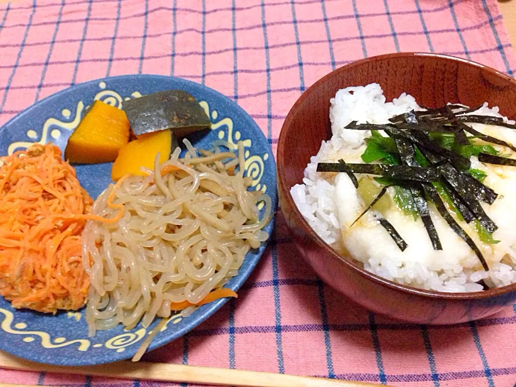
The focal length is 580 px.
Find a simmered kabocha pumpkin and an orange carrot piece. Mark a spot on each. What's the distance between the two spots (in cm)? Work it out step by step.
Simmered kabocha pumpkin: at (143, 153), depth ≈ 38.8 cm
Orange carrot piece: at (206, 299), depth ≈ 32.5 cm
Difference in the image plane ≈ 9.9 cm
Depth difference = 38.8 − 32.5 = 6.3 cm
Distance = √(difference in the image plane² + depth difference²) = √(9.9² + 6.3²) = 11.7 cm
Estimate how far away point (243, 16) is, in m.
0.516
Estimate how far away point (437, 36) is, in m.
0.482
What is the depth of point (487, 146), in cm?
30.9
